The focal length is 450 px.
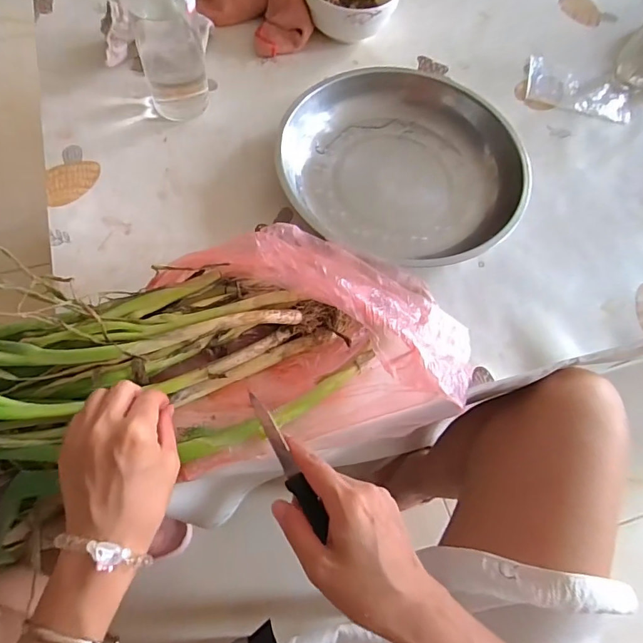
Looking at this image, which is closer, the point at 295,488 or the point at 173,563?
the point at 295,488

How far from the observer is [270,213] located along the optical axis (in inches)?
18.96

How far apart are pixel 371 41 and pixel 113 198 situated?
1.355 ft

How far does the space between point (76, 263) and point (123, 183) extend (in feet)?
0.360

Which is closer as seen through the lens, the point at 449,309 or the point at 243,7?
the point at 449,309

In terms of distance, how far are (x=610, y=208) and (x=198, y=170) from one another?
479 mm

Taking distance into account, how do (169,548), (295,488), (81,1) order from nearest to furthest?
(295,488)
(81,1)
(169,548)

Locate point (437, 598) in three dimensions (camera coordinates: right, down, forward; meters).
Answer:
(0.073, 0.175, 0.302)

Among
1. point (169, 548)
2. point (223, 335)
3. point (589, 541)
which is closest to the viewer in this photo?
point (223, 335)

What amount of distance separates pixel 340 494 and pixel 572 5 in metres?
0.811

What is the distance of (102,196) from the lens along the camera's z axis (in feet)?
1.545

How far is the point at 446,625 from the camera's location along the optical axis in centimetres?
29.4

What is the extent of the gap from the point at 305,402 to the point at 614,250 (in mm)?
385

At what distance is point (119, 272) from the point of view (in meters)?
0.436

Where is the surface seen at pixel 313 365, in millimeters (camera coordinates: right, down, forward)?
(-8, 39, 401)

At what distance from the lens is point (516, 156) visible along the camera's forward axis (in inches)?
19.33

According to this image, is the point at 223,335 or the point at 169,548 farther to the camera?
the point at 169,548

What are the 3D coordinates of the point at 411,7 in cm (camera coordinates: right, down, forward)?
(13.0, -45.9, 63.5)

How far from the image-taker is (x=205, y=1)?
0.596 metres

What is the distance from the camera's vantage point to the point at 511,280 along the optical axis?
49.2cm

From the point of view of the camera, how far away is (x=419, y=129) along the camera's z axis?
1.768ft

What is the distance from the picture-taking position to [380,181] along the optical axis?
1.690 ft

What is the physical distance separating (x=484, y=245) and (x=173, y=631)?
77.4cm
